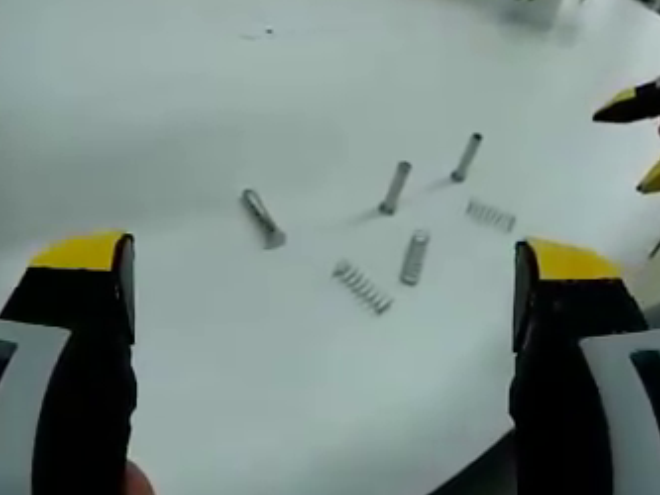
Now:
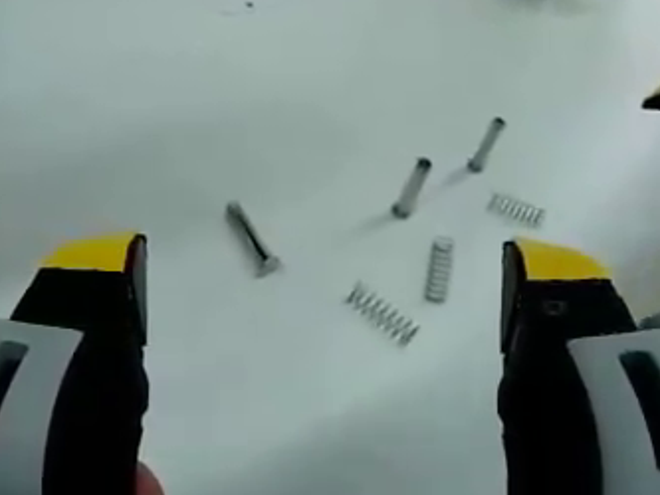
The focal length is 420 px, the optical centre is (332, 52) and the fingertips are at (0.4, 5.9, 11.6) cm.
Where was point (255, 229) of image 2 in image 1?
[265, 211]
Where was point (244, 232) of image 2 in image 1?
[254, 213]
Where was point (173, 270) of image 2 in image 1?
[191, 240]
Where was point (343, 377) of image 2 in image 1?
[326, 338]
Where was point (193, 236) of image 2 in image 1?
[210, 215]
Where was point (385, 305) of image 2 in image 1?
[365, 281]
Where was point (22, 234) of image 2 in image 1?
[57, 209]
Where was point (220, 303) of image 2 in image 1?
[231, 269]
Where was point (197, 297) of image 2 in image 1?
[210, 263]
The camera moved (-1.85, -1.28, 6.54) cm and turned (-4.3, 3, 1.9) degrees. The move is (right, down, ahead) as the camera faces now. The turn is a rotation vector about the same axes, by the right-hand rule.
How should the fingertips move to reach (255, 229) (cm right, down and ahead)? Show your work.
Match in image 1: (265, 211)
Lens distortion: significant, but it mostly cancels in the depth
Without the rotation = (265, 211) rotated by (4.3, -3, -1.9) degrees = (249, 180)
Disparity in y = 180 - 229 = -49 px
Pixels from centre = 180 - 52 = 128 px
Depth = (focal length · move down - pixels from centre · move ahead) / disparity = (420 · (-1.28) - 128 · 6.54) / (-49) = (-537.6 - 837.12) / (-49) = -1374.72 / (-49) = 28.1 cm
Right of the camera ≈ -5.6 cm
Down from the camera ≈ 12.9 cm
Offset = (right, down, depth) - fingertips = (-5.6, 12.9, 28.1) - (0.4, 5.9, 11.6) = (-6.0, 7.0, 16.5) cm
Between the fingers? no
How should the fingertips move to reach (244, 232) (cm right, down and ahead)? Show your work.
Match in image 1: (254, 213)
Lens distortion: significant, but it mostly cancels in the depth
Without the rotation = (254, 213) rotated by (4.3, -3, -1.9) degrees = (238, 182)
Disparity in y = 182 - 232 = -50 px
Pixels from centre = 182 - 52 = 130 px
Depth = (focal length · move down - pixels from centre · move ahead) / disparity = (420 · (-1.28) - 130 · 6.54) / (-50) = (-537.6 - 850.2) / (-50) = -1387.8 / (-50) = 27.8 cm
Right of the camera ≈ -6.3 cm
Down from the camera ≈ 13.0 cm
Offset = (right, down, depth) - fingertips = (-6.3, 13.0, 27.8) - (0.4, 5.9, 11.6) = (-6.7, 7.1, 16.2) cm
Between the fingers? no
